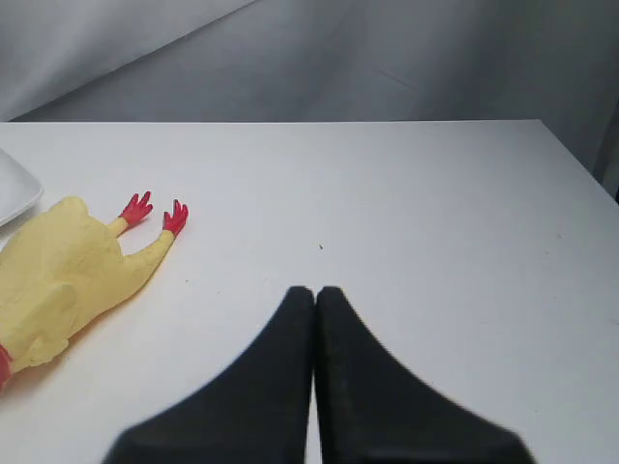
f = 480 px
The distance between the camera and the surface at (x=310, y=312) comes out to ten centimetres.
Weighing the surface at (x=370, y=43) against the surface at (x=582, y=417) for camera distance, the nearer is the surface at (x=582, y=417).
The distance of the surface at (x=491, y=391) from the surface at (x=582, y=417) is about six centimetres.
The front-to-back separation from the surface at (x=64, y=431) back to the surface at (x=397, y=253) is fifteen centimetres.
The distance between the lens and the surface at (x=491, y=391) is thirty-two centimetres.
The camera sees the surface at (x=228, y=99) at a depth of ninety-one centimetres.
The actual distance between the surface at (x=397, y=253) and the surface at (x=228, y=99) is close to fifty-eight centimetres.
